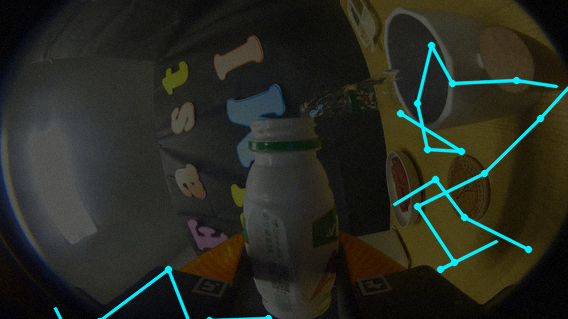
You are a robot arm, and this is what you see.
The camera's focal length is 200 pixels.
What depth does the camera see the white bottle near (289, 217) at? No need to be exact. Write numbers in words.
nine centimetres

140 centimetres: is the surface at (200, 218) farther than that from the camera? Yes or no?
no

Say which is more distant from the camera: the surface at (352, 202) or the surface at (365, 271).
the surface at (352, 202)

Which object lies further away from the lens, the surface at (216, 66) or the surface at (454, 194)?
the surface at (216, 66)

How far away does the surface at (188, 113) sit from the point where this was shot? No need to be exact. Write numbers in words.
ninety centimetres

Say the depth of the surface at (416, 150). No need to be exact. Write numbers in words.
thirty-two centimetres

